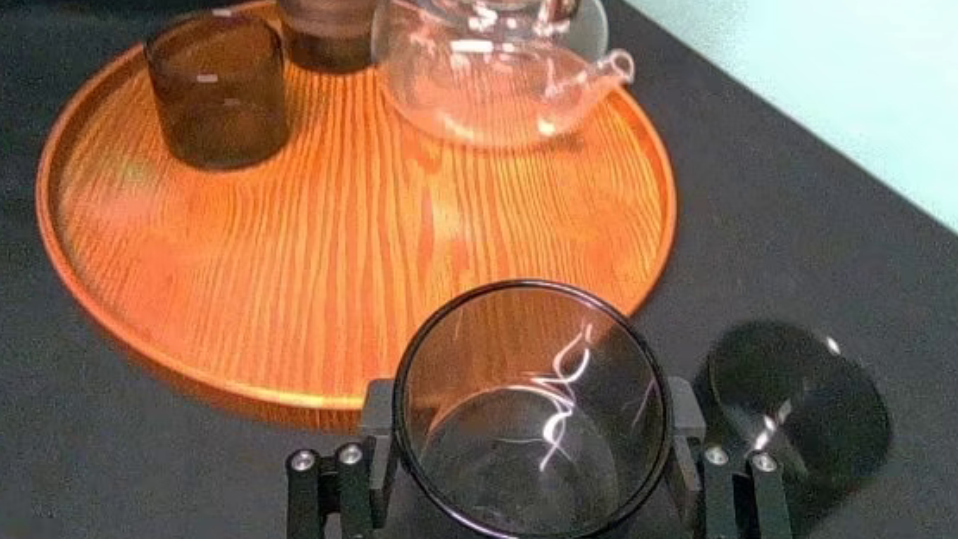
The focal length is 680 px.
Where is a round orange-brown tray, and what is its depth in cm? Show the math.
Pixel: (354, 239)
Opposite edges: (36, 217), (660, 275)
Span in the image = √((660 - 36)² + (275 - 217)²) = 627 px
Physical span ≈ 28.5 cm
Depth = focal length × physical span / span in the image = 680 × 28.5 / 627 = 30.9 cm
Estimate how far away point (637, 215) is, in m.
0.38
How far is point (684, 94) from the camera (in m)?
0.49
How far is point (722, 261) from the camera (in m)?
0.36
